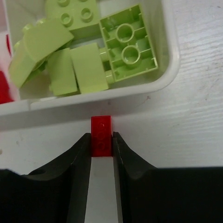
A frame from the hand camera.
Q: Does the spot at x=17, y=58 lie beyond 20 centimeters of the camera?
A: No
Q: Which object has the greater depth, the small red brick at x=101, y=135 or the spot at x=138, y=167?
A: small red brick at x=101, y=135
Q: The spot at x=216, y=67 and the small red brick at x=101, y=135: distance? (in centimeters) Digits only.
A: 10.0
Q: Can you tell how much farther the camera is from the spot at x=216, y=67 than from the spot at x=164, y=28? (in centimeters) Digits only.
A: 4.7
Q: How far off is the spot at x=81, y=181 from whoever took this picture? (in centimeters) Digits only.
A: 10.0
